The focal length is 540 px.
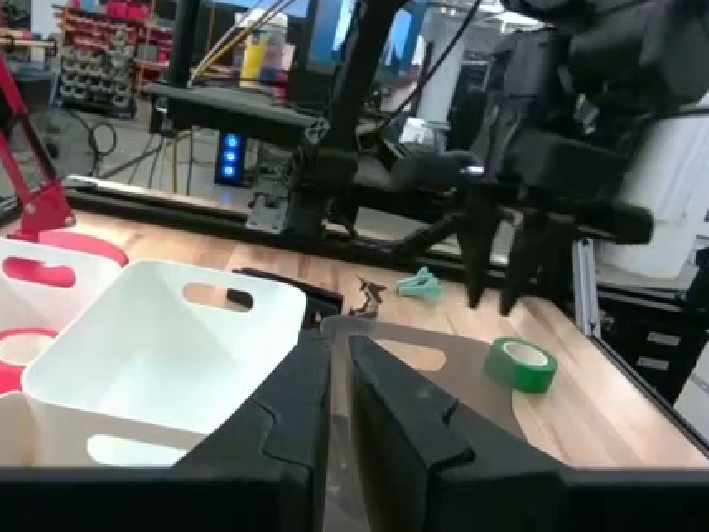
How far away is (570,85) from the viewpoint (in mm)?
387

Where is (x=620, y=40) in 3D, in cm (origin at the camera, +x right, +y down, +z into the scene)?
(16.4, -14.1, 35.5)

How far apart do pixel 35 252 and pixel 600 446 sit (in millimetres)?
496

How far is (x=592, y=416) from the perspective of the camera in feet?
1.764

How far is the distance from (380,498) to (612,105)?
0.367 metres

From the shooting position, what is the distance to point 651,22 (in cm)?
33.9

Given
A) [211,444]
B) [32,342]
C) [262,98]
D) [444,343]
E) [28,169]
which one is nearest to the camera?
[211,444]

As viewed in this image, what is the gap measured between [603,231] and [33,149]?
0.485 metres

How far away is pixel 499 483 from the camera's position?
0.047m

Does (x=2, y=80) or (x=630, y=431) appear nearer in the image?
(x=2, y=80)

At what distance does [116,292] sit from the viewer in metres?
0.363

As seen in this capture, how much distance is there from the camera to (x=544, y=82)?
0.392 m

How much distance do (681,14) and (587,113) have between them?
0.075m

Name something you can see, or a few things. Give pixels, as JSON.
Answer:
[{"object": "red roll", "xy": [12, 358]}]

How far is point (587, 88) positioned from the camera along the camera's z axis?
383 millimetres

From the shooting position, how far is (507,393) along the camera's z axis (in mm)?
537

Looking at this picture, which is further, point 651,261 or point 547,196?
point 651,261

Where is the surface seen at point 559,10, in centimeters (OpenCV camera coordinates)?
(13.9, -17.5, 38.4)
